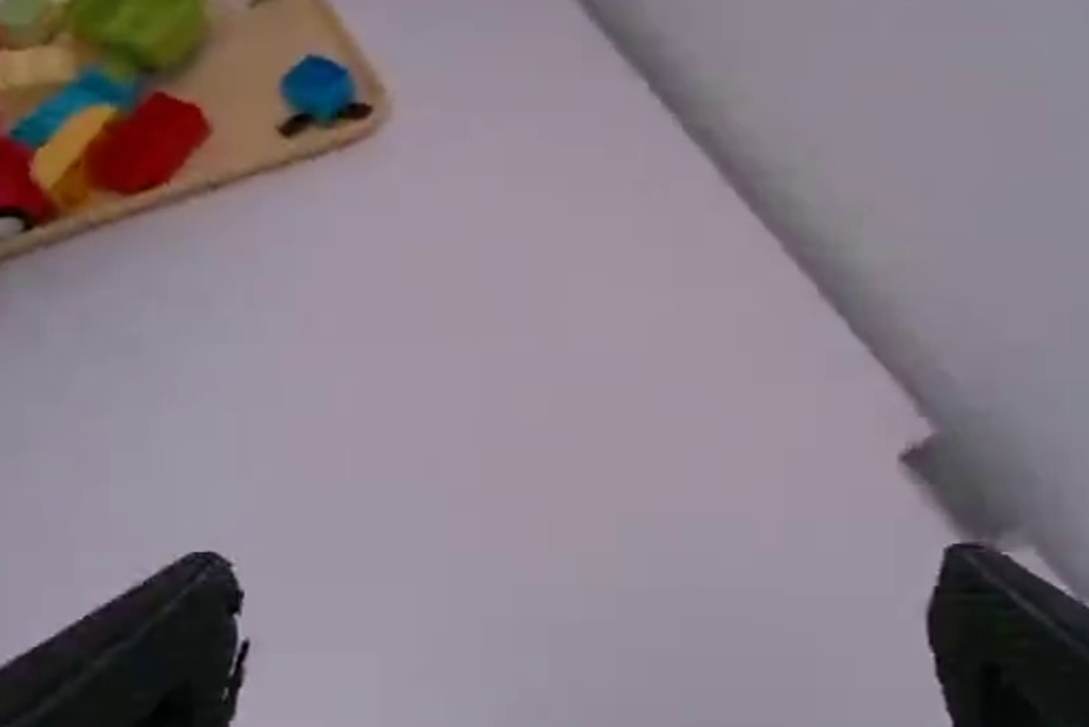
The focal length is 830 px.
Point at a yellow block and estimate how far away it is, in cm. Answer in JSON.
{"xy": [60, 161], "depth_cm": 44.1}
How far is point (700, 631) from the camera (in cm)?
36.4
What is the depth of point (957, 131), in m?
0.386
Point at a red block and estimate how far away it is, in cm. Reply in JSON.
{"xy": [144, 146], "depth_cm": 46.5}
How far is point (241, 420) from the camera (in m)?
0.401
